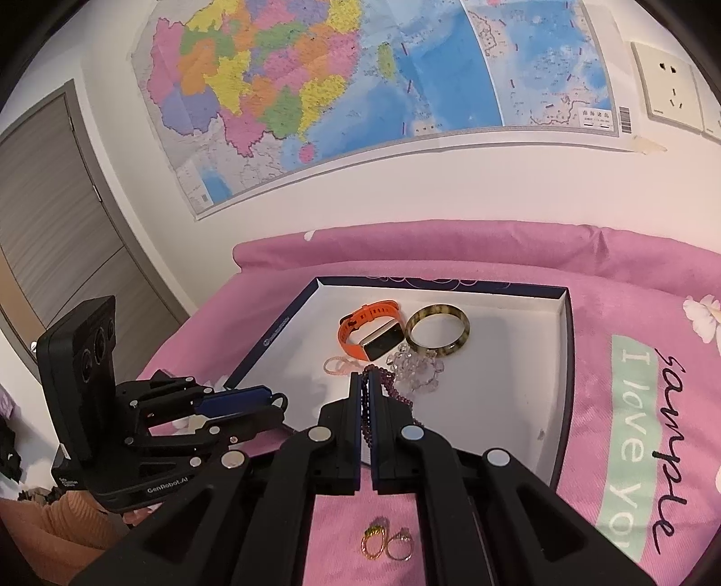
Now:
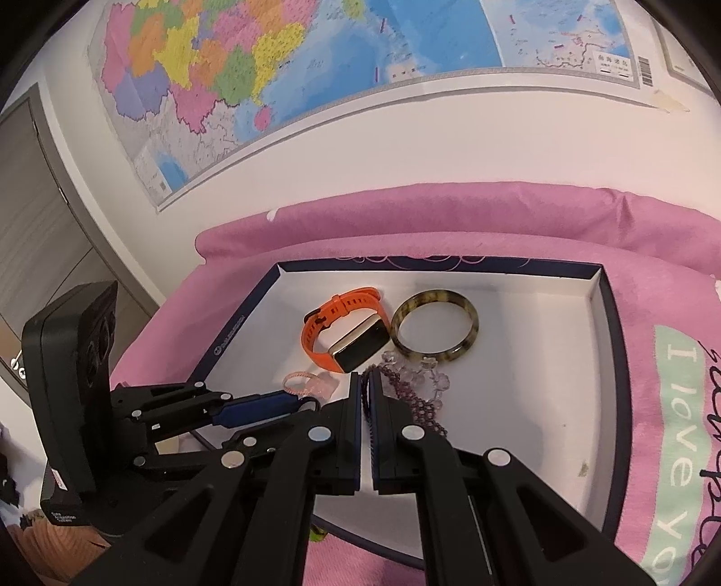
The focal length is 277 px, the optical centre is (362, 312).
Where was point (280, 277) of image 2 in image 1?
[319, 289]
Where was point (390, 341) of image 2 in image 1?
[404, 340]
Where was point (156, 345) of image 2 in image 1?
[198, 339]
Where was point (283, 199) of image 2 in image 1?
[320, 222]
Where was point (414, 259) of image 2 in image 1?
[425, 280]
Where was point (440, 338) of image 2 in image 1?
[441, 338]
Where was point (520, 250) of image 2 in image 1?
[505, 276]
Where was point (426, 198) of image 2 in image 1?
[439, 232]
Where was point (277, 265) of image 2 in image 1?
[317, 278]
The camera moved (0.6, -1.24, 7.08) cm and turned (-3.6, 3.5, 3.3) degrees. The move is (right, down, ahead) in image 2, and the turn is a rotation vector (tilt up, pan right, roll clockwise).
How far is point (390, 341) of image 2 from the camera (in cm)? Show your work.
In image 1: (404, 340)
Lens distortion: small
Without the rotation = (404, 340) rotated by (3.6, -3.5, -3.3) degrees = (388, 320)
Parallax in y = 320 - 341 = -21 px
Pixels from centre = 320 - 312 = 8 px
Depth = (focal length · move down - pixels from centre · move ahead) / parallax = (277 · (-1.24) - 8 · 7.08) / (-21) = (-343.48 - 56.64) / (-21) = -400.12 / (-21) = 19.1 cm
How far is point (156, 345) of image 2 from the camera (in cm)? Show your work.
In image 1: (198, 339)
Lens distortion: too large to triangulate
Depth by eye ≈ 32.5 cm
